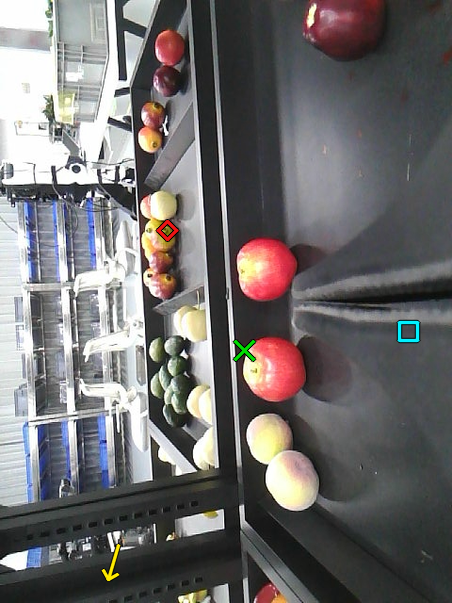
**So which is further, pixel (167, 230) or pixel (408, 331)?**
pixel (167, 230)

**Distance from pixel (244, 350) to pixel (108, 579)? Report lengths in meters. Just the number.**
0.445

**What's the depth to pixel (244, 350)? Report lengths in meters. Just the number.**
0.810

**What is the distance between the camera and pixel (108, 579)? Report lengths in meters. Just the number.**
0.790

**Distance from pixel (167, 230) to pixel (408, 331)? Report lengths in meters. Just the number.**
1.327

